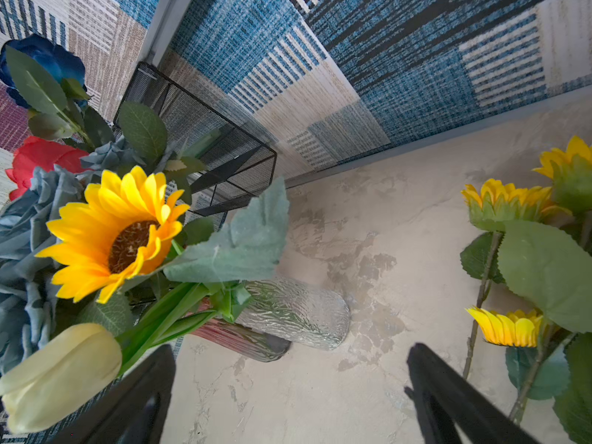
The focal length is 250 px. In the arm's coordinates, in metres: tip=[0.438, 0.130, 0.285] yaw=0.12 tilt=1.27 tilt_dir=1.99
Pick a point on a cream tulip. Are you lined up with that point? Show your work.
Cream tulip: pixel (42, 390)
Going straight down, the gripper lands at: (482, 410)
Gap right in the image ≈ -0.089 m
Gap up in the image ≈ -0.007 m (as if seen from straight overhead; perspective puts the point's pixel above the landing spot)
Image right, in the arm's axes = (cos(yaw), sin(yaw)) = (cos(0.12), sin(0.12)) = (0.993, 0.120)
Image up, in the arm's axes = (-sin(yaw), cos(yaw)) = (-0.120, 0.993)
Move = gap right * image right + gap up * image up = -0.089 * (0.993, 0.120) + (-0.007) * (-0.120, 0.993) = (-0.088, -0.018) m
New position = tip + move = (0.438, 0.130) + (-0.088, -0.018) = (0.350, 0.112) m
Distance to move = sqrt((-0.088)^2 + (-0.018)^2) = 0.090 m
Lined up (within 0.02 m)? 0.090 >= 0.02, so no
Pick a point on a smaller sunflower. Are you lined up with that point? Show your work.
Smaller sunflower: pixel (514, 330)
Going straight down, the gripper lands at: (482, 410)
Gap right in the image ≈ 0.057 m
Gap up in the image ≈ 0.048 m
Image right, in the arm's axes = (cos(yaw), sin(yaw)) = (cos(0.12), sin(0.12)) = (0.993, 0.120)
Image up, in the arm's axes = (-sin(yaw), cos(yaw)) = (-0.120, 0.993)
Move = gap right * image right + gap up * image up = 0.057 * (0.993, 0.120) + 0.048 * (-0.120, 0.993) = (0.051, 0.055) m
New position = tip + move = (0.438, 0.130) + (0.051, 0.055) = (0.489, 0.185) m
Distance to move = sqrt(0.051^2 + 0.055^2) = 0.075 m
Lined up (within 0.02 m)? 0.075 >= 0.02, so no
